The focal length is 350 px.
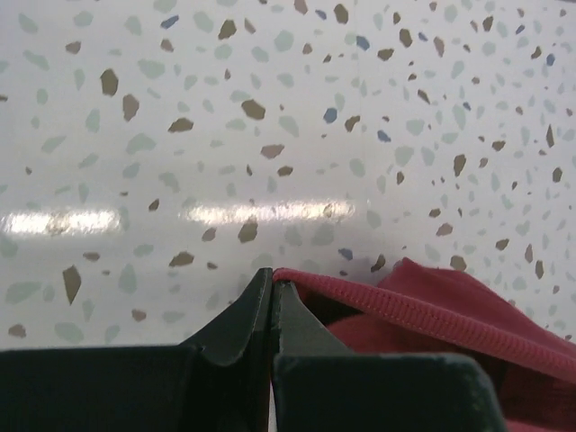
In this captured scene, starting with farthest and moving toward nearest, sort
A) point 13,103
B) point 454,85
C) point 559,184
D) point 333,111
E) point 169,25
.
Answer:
point 559,184
point 454,85
point 333,111
point 169,25
point 13,103

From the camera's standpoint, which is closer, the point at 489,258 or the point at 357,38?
the point at 357,38

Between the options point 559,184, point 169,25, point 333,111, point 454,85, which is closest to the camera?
point 169,25

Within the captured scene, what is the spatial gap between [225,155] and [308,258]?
4.45 inches

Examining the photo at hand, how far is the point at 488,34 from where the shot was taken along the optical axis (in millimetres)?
379

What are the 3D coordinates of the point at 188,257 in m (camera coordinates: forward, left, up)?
(0.279, 0.084, -0.031)

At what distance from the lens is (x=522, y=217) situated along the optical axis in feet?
1.261

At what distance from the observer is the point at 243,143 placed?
0.968 ft

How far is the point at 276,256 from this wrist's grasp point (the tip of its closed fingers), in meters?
0.152

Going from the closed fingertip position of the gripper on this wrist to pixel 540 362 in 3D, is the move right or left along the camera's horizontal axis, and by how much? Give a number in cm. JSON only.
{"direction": "right", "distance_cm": 10.9}

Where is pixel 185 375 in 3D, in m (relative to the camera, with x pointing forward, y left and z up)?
(0.035, 0.011, -0.016)

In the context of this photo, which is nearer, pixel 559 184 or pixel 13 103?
pixel 13 103

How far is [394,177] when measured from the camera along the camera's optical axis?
33.8 cm

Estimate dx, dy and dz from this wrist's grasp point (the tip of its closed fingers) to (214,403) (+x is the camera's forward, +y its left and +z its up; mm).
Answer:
(-101, 3, -1)

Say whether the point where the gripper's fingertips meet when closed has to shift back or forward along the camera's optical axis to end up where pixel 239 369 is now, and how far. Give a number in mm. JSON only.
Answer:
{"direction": "back", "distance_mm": 96}

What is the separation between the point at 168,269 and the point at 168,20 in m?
0.200

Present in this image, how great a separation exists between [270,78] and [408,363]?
0.305 meters

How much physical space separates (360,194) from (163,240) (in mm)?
176

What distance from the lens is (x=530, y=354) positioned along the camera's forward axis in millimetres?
141

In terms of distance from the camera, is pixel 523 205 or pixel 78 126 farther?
pixel 523 205

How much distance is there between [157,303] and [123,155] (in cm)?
11.7

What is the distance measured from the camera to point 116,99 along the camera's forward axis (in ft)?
0.876

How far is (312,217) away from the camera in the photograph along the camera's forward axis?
31.1 cm

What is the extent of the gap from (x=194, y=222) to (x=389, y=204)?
17.9cm

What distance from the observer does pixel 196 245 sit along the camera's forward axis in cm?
28.1

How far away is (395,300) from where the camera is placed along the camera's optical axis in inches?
5.38

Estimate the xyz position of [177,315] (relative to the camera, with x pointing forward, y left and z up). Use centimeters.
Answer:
(27.5, 9.1, -7.6)
